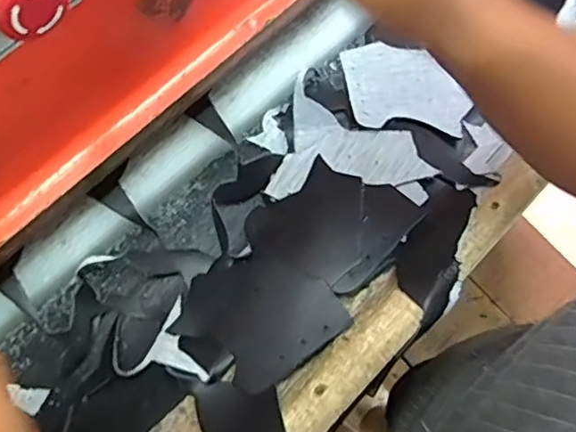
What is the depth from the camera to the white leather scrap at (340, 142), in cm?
52.3
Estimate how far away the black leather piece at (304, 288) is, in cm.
47.8
